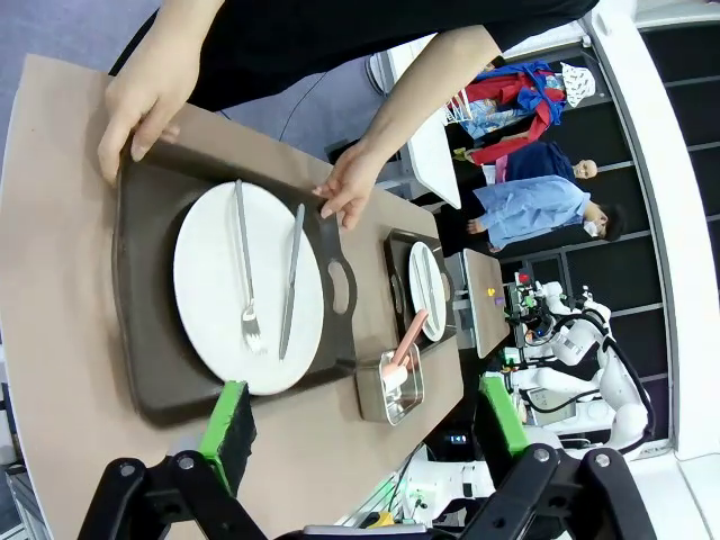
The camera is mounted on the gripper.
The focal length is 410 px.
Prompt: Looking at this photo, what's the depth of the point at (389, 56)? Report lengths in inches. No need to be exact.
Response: 50

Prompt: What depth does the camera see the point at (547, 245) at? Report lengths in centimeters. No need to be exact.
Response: 420

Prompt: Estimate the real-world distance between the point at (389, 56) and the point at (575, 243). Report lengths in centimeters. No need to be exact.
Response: 356

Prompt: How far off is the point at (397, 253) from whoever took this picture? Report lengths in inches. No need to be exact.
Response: 37

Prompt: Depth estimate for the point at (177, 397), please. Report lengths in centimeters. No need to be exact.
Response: 37

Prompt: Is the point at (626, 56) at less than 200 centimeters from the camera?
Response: no

